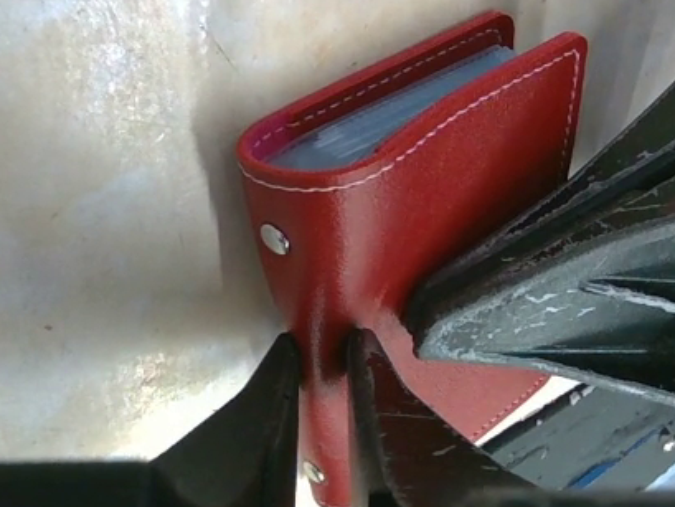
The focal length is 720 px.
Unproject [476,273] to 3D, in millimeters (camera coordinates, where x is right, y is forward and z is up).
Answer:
(28, 148, -4)

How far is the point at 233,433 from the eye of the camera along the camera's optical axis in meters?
0.09

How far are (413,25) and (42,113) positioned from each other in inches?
2.88

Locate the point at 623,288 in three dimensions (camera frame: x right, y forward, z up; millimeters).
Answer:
(59, 149, -7)

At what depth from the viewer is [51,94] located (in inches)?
4.01

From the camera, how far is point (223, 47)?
0.12m

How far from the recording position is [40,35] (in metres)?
0.10

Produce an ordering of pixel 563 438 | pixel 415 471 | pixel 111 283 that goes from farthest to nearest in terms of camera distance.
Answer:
1. pixel 563 438
2. pixel 111 283
3. pixel 415 471

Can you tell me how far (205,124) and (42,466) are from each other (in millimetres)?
93

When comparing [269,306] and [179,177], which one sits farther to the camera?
[269,306]

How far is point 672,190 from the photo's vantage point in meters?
0.14

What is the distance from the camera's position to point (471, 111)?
0.421 ft

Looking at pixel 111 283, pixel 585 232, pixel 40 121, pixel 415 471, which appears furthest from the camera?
pixel 585 232

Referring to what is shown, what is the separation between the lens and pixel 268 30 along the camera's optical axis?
0.12 m

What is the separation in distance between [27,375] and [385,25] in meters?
0.09

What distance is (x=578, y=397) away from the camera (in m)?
0.28

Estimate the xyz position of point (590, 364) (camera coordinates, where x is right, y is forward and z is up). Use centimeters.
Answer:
(5.7, 16.3, -2.5)

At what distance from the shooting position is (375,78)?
135mm

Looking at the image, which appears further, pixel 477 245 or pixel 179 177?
pixel 477 245

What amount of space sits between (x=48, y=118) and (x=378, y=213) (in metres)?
0.06
